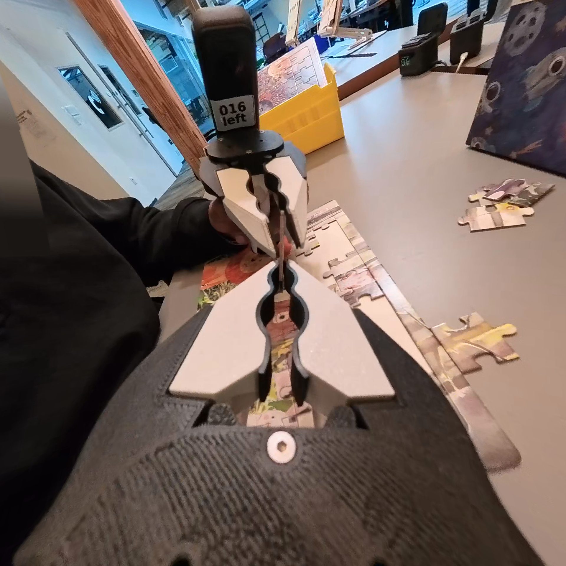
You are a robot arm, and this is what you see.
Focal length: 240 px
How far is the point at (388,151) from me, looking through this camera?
35.9 cm
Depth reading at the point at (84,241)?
30.1 cm
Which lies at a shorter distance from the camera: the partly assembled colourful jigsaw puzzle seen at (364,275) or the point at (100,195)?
The partly assembled colourful jigsaw puzzle seen at (364,275)
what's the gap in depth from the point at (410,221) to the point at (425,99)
18.0 cm
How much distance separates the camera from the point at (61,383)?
22.4 cm
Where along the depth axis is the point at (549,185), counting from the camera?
19.6 cm
